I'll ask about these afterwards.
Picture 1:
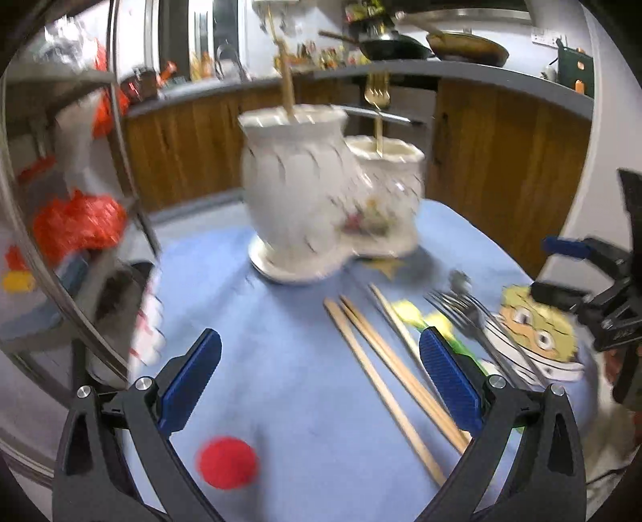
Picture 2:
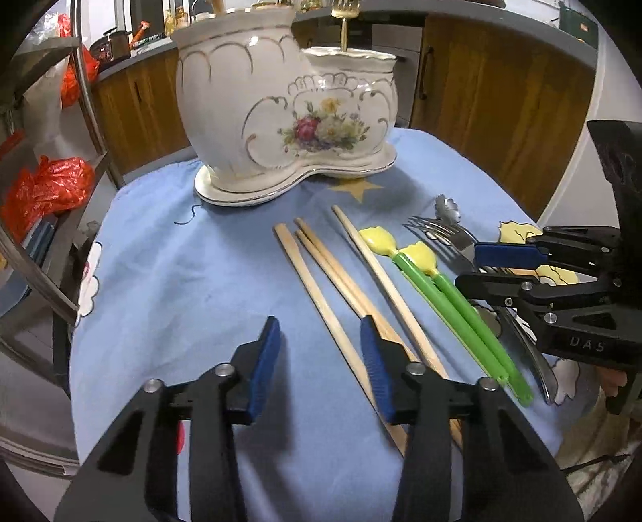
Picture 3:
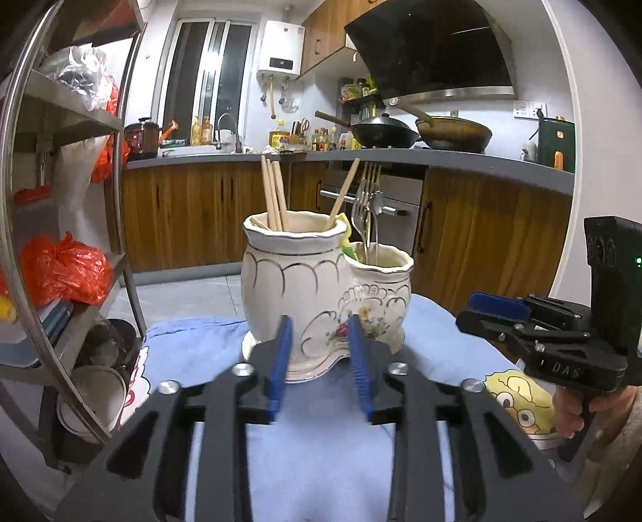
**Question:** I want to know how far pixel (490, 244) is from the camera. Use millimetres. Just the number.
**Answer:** 457

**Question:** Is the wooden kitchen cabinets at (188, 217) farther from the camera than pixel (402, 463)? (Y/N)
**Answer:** Y

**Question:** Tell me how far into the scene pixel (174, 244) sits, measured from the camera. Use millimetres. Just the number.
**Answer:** 1326

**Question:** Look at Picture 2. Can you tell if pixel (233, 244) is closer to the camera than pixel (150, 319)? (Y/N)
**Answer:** N

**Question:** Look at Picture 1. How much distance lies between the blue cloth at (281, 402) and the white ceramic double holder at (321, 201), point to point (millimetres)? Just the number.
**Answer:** 143

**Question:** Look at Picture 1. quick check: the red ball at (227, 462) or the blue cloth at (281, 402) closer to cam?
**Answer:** red ball

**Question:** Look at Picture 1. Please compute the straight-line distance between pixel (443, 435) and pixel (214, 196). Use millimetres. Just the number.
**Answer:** 1612

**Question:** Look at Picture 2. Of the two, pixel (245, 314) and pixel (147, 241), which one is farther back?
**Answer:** pixel (147, 241)

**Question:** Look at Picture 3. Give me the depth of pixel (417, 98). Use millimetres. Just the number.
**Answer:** 1081

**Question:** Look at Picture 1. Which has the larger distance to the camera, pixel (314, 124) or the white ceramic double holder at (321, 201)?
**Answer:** white ceramic double holder at (321, 201)

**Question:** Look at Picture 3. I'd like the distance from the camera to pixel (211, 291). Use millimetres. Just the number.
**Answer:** 1367

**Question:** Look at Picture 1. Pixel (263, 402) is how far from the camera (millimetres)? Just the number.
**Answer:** 144

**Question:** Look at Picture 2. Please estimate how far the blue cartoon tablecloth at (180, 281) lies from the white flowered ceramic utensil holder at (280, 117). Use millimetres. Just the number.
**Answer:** 120

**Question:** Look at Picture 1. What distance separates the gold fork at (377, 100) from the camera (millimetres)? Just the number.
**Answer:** 229

